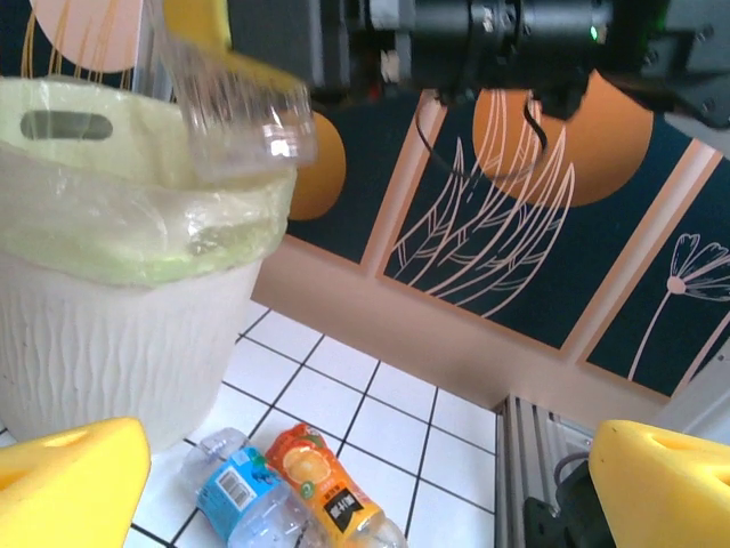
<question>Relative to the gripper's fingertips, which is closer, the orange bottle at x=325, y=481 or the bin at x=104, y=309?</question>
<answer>The bin</answer>
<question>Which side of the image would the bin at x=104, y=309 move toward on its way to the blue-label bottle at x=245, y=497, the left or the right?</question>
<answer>Right</answer>
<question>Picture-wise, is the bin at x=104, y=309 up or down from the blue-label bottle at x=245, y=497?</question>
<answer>Up</answer>
